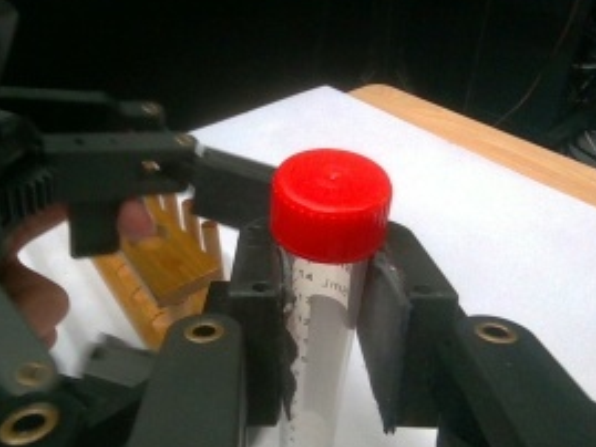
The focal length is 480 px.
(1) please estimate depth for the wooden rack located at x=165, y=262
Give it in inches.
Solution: 9.5 inches
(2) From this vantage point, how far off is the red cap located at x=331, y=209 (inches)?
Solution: 2.6 inches
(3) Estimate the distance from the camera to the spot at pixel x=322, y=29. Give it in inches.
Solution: 55.9 inches
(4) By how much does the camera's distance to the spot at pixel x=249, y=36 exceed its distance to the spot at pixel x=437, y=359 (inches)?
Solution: 43.8 inches
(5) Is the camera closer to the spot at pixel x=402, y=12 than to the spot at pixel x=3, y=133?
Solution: No
